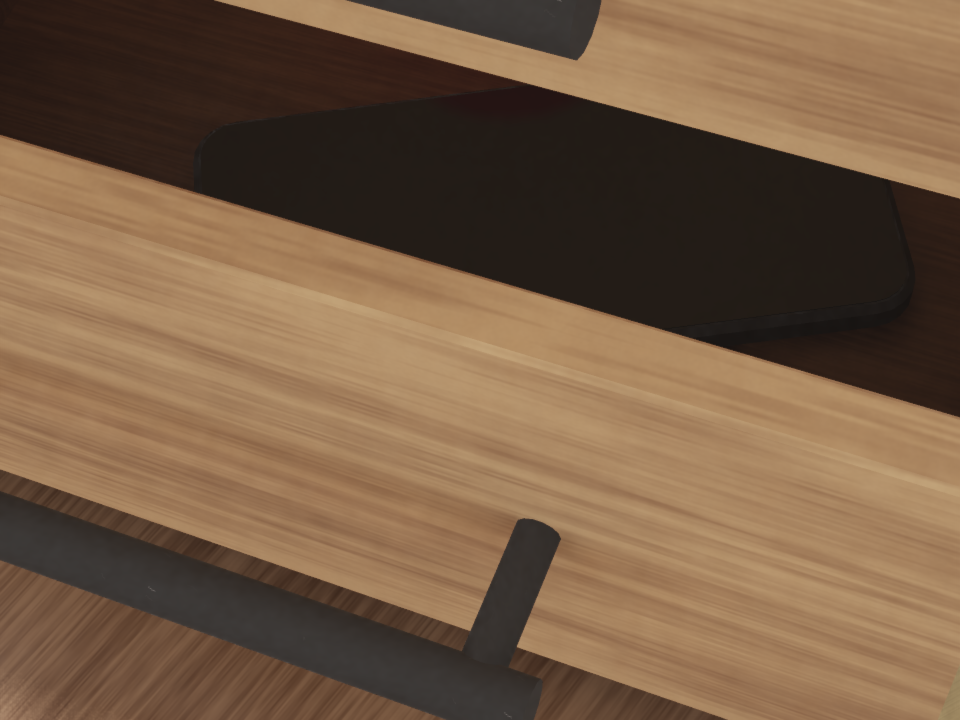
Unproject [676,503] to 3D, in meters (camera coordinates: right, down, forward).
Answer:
(0.030, 0.022, 0.286)

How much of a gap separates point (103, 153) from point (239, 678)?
0.126 m

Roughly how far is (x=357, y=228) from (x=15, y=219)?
0.397 feet

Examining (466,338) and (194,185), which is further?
(194,185)

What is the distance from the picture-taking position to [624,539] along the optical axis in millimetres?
303

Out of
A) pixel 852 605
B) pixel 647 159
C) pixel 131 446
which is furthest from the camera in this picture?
pixel 647 159

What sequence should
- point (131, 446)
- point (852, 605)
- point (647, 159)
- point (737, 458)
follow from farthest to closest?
1. point (647, 159)
2. point (131, 446)
3. point (852, 605)
4. point (737, 458)

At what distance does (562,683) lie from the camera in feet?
1.234

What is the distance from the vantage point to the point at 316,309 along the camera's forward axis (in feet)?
0.912

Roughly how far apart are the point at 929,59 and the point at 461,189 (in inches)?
7.26

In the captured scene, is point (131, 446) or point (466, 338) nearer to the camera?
point (466, 338)

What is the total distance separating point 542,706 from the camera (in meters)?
0.374

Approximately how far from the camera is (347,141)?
0.415 m

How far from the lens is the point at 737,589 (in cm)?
30.2

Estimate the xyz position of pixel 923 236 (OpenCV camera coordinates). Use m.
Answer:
(0.095, -0.026, 0.402)

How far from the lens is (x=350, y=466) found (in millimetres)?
320

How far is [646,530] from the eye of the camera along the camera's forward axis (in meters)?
0.297

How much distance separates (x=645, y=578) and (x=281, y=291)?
0.081m

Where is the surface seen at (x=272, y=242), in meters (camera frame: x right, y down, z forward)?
(-0.031, -0.017, 0.281)

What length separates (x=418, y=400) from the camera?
0.951 feet

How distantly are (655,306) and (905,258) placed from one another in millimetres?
53

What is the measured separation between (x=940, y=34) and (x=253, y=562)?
0.696 ft

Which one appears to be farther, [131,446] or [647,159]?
[647,159]
